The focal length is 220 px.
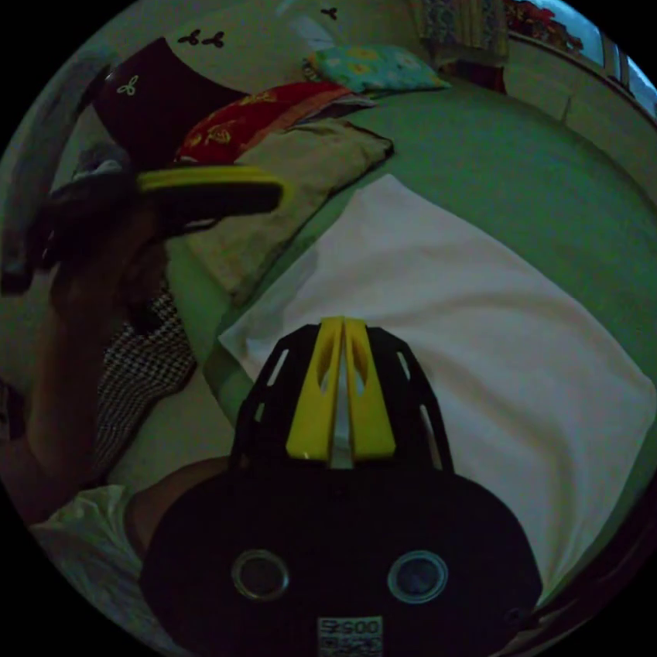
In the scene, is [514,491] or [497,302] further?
[497,302]

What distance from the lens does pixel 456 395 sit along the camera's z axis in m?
0.227

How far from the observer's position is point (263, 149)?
18.48 inches

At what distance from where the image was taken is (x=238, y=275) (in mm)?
397

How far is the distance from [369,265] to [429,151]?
0.432 m

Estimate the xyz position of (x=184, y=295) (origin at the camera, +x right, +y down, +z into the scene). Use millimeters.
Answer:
(-360, -80, 480)

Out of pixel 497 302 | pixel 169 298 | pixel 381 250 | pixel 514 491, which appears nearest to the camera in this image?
pixel 514 491

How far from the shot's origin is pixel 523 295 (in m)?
0.238

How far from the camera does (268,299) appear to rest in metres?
0.362

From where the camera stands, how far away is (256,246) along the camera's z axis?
397mm

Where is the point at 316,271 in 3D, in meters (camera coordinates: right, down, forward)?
(-0.019, -0.093, 0.348)

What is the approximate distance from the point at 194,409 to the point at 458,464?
1295mm

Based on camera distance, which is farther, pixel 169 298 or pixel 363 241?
pixel 169 298

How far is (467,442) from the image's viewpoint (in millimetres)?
204

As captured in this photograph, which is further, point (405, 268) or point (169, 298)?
point (169, 298)

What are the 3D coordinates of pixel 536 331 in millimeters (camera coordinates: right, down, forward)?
(287, 4, 217)

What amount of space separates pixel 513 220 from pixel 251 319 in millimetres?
522

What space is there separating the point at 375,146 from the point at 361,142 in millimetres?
35

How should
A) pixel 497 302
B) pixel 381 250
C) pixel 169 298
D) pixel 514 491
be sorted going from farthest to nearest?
1. pixel 169 298
2. pixel 381 250
3. pixel 497 302
4. pixel 514 491

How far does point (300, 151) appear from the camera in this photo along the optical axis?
1.395ft

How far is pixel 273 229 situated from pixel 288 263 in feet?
0.272

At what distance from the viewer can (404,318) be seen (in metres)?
0.278

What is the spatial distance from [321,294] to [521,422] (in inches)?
13.01
